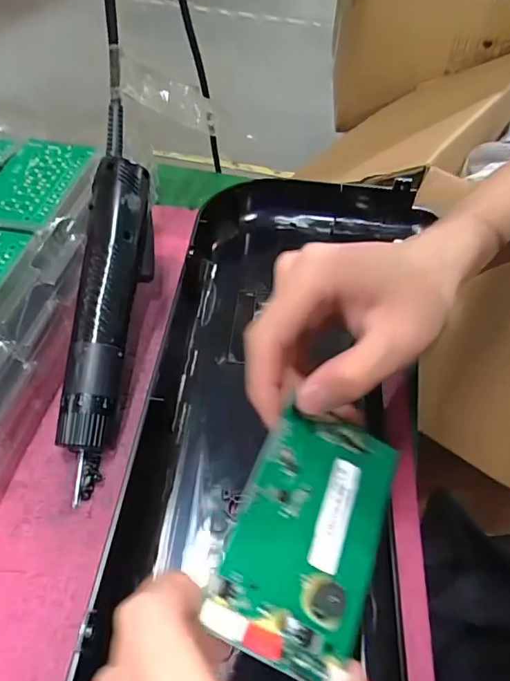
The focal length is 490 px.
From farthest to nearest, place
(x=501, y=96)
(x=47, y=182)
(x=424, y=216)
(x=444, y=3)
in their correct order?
(x=444, y=3) > (x=501, y=96) > (x=424, y=216) > (x=47, y=182)

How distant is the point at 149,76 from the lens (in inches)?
14.16

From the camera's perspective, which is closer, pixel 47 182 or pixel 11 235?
pixel 11 235

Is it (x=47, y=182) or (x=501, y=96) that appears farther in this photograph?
(x=501, y=96)

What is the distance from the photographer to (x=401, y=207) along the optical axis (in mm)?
440

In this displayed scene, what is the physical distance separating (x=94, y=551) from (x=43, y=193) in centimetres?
25.7

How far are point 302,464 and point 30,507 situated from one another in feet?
0.549

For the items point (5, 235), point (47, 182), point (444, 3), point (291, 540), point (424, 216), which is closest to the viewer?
point (291, 540)

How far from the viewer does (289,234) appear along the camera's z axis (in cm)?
45.8

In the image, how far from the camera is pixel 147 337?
369 millimetres

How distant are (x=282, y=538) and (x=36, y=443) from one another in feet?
0.608

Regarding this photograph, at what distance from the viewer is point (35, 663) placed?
0.755 feet

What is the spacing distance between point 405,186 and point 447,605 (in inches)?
13.85

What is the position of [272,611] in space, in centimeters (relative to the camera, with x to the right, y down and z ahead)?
(0.7, 10.2, 18.2)

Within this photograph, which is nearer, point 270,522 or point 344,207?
point 270,522

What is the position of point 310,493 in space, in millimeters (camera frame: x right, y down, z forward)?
(24, 67, 212)

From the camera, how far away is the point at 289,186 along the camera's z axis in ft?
1.440

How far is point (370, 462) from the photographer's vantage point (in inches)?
9.05

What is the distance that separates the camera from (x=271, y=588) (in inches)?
7.37

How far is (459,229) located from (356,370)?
4.43 inches

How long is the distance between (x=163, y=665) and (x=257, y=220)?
0.371 metres

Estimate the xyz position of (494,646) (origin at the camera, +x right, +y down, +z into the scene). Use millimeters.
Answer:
(176, 225, 355)

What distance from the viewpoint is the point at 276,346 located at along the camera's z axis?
0.219 metres
